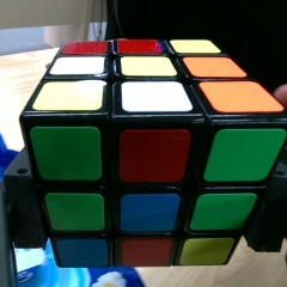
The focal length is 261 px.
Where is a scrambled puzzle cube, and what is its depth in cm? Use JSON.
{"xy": [152, 157], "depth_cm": 6.4}
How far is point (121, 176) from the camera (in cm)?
6.8
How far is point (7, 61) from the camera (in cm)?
45.5
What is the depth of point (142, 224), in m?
0.08
